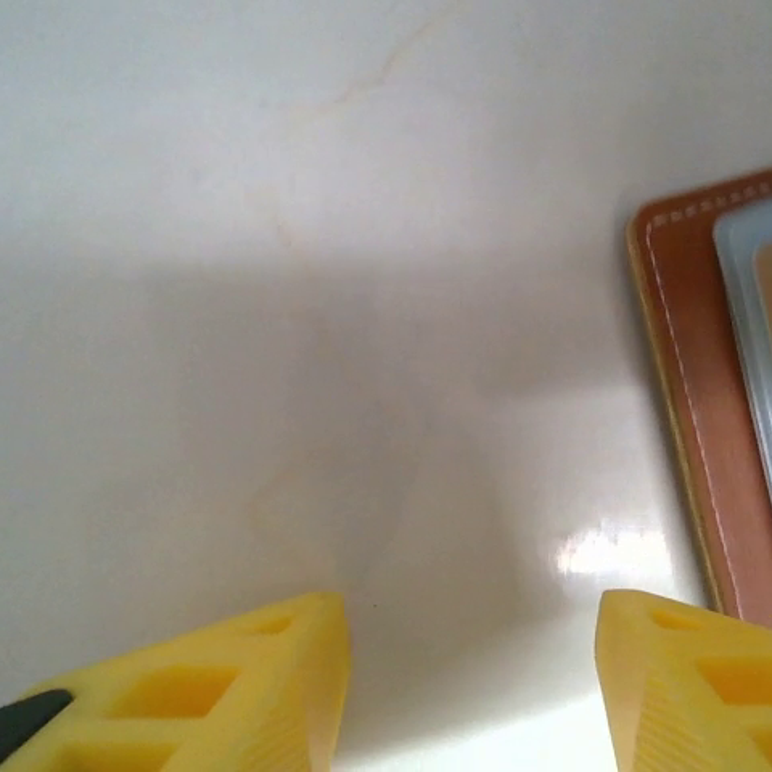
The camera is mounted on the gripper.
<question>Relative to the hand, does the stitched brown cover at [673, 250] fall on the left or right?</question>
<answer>right</answer>
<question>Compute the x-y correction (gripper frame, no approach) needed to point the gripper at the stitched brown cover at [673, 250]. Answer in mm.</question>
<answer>right by 33; up by 47</answer>
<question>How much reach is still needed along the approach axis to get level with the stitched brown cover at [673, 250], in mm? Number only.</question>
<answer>33</answer>
